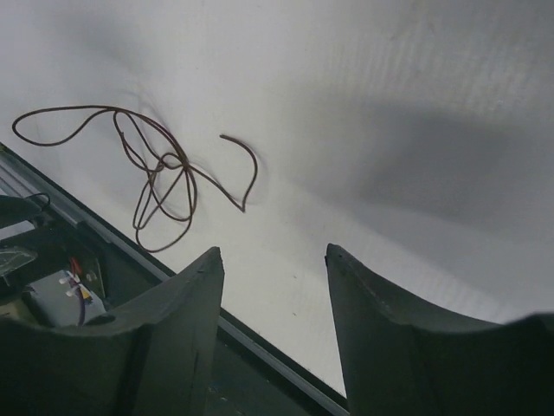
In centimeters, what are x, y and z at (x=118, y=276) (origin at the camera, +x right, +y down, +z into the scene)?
(-17.7, 7.2, 37.0)

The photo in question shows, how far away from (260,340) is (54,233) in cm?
32.0

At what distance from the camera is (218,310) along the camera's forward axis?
0.429 ft

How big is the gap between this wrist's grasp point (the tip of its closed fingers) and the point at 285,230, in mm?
53

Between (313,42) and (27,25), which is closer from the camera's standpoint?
(313,42)

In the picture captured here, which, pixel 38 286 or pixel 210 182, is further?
pixel 38 286

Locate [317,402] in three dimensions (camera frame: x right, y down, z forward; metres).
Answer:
(0.029, 0.139, 0.241)

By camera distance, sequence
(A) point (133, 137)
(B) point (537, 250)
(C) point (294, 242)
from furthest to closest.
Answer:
(A) point (133, 137) > (C) point (294, 242) > (B) point (537, 250)

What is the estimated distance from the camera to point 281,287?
0.724 feet

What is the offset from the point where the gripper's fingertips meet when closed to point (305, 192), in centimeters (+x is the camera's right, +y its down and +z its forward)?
(1.7, -2.8, 3.4)

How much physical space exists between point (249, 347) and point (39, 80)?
0.341 m

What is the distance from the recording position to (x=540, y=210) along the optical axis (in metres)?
0.121

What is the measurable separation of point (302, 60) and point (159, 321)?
0.440ft

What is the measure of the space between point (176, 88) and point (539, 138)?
19.7cm

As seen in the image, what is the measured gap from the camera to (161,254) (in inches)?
11.98

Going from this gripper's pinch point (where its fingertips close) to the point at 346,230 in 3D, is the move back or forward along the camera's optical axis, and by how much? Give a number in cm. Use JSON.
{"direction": "forward", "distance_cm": 2.5}

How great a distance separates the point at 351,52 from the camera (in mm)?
144

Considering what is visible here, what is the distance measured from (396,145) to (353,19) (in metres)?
0.055

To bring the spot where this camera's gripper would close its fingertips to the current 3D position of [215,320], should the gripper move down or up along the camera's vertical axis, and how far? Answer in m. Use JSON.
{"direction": "down", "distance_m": 0.023}

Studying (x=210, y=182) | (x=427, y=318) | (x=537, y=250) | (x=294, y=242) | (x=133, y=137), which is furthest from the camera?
(x=133, y=137)

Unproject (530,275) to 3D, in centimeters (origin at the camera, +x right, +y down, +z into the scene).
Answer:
(9.9, 2.5, 13.0)

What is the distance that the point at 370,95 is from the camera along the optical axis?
0.145 meters

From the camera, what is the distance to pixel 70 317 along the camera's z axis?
57.3 cm

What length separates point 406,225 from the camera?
154 mm

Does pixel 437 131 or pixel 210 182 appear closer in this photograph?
pixel 437 131

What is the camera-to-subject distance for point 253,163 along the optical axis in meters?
0.200

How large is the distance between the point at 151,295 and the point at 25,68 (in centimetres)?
39.5
